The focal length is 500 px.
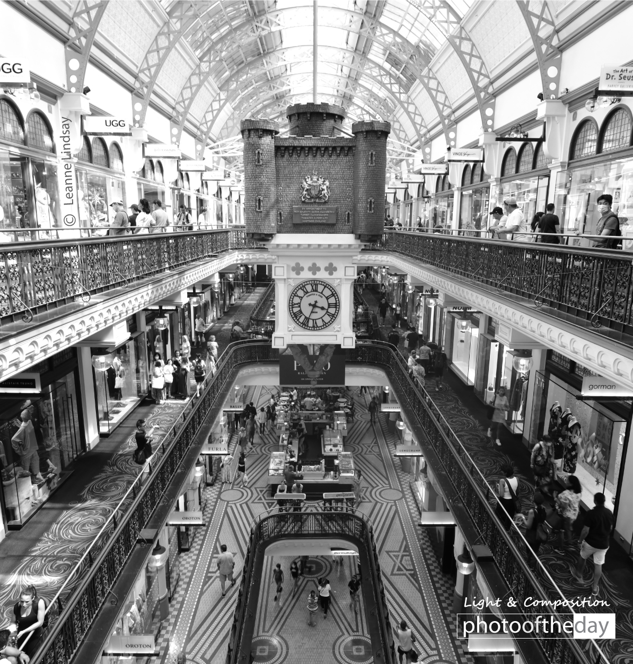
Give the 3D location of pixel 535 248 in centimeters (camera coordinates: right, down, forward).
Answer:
(370, -141, 841)

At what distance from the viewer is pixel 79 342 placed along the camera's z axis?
9.24m

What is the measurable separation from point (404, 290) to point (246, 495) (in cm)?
1968

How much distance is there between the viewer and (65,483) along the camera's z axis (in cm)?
1098

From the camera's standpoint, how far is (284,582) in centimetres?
1527

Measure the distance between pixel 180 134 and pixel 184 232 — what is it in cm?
1026

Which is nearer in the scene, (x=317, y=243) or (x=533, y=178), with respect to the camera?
(x=317, y=243)

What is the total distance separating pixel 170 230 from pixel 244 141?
5.98m

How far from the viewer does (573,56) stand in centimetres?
1319

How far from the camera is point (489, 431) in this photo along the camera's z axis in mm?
13516

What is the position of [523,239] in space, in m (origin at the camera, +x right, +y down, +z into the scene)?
(5.50, -2.47, 13.24)

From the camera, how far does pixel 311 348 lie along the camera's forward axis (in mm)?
17125

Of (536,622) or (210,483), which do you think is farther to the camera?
(210,483)

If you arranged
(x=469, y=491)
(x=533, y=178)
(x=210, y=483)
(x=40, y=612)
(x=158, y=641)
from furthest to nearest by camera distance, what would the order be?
(x=210, y=483)
(x=533, y=178)
(x=158, y=641)
(x=469, y=491)
(x=40, y=612)

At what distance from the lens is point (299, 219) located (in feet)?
41.3

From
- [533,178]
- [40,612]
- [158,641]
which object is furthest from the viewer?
[533,178]

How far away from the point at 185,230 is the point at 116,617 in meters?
12.9

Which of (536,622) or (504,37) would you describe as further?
(504,37)

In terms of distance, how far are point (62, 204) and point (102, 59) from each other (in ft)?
19.5

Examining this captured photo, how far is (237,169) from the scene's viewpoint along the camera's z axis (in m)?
44.1

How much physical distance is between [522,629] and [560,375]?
683cm

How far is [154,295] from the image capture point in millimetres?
11688

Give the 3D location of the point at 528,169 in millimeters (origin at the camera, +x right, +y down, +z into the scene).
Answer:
(6926, -5292, 16250)
